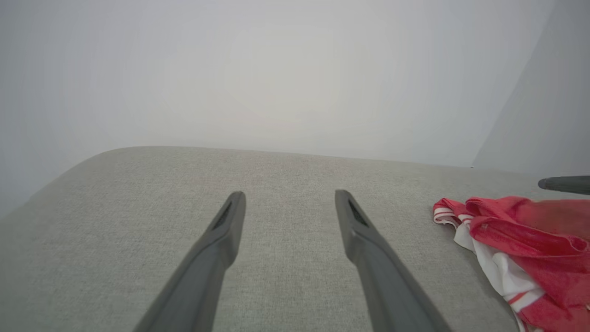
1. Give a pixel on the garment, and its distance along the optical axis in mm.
(521, 230), 203 millimeters
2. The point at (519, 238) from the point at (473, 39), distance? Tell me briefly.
approx 549 millimeters
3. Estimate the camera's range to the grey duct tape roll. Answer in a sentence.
No grey duct tape roll in view, so I can't say.
